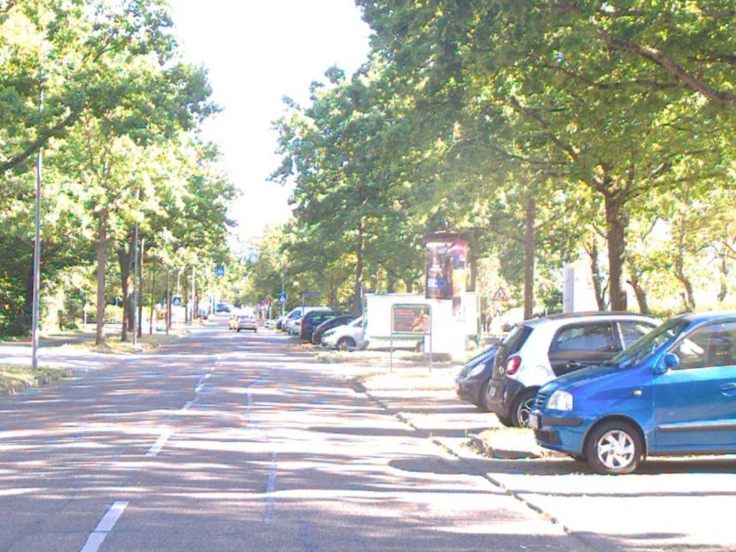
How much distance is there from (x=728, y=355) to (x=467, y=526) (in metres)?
5.75

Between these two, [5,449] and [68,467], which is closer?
[68,467]

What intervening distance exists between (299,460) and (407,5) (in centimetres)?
1185

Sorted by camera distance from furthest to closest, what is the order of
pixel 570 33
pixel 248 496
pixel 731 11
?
pixel 731 11, pixel 570 33, pixel 248 496

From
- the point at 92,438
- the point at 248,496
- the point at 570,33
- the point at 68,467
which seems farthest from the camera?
the point at 570,33

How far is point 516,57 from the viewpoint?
26475mm

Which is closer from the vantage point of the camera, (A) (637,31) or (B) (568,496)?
(B) (568,496)

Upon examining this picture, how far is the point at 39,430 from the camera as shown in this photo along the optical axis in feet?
63.4

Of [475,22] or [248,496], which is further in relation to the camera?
[475,22]

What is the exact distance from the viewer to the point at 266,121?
207 ft

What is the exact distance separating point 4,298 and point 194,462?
2496 inches

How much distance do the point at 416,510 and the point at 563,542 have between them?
1.73 m

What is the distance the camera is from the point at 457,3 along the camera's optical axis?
28218 mm

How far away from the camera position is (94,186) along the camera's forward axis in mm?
57549

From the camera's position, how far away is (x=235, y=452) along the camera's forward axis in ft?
50.8

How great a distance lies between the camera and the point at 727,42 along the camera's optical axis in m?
27.0

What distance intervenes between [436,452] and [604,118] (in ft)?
52.3

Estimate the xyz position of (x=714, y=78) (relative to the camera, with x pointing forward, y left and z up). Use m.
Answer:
(29.93, -7.09, 3.84)

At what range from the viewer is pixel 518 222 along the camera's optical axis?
58.0 meters

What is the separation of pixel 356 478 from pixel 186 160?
151 feet

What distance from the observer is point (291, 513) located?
1096cm

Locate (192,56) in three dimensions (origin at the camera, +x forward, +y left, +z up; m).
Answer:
(35.32, 4.38, 5.20)

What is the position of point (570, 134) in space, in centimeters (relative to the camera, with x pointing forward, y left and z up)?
(3452, -481, 321)
